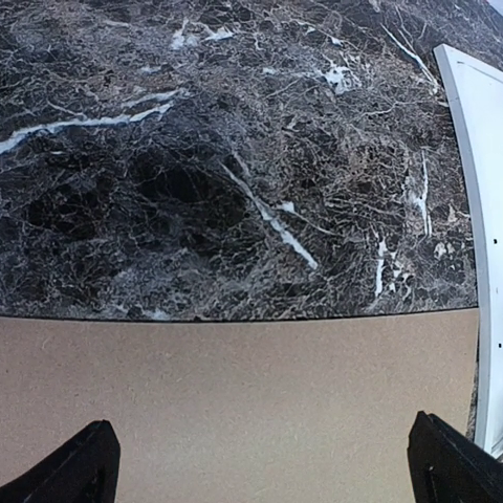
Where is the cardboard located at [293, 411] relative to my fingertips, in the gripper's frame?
right by 2.1 centimetres, down by 9.0 centimetres, forward by 9.0 centimetres

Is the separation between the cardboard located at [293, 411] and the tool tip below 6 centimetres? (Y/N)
N

